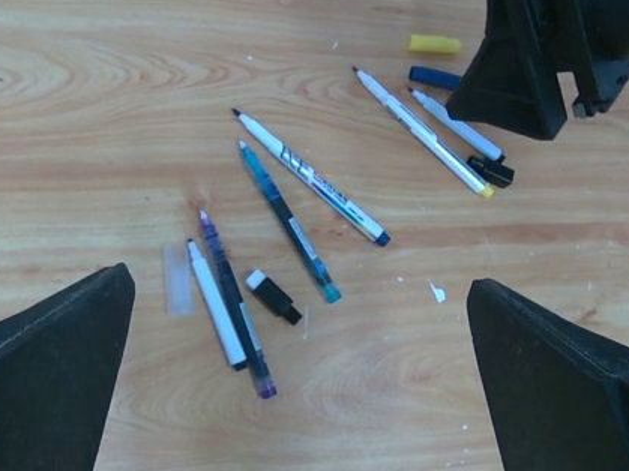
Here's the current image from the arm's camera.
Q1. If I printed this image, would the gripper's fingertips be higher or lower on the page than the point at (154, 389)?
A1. higher

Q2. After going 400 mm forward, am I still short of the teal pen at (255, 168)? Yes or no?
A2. no

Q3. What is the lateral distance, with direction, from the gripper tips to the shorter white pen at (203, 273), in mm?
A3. left 61 mm

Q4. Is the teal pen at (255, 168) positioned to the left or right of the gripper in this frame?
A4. left

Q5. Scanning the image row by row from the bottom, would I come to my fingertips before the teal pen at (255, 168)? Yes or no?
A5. yes

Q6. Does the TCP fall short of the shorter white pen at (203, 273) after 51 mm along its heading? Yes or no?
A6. yes

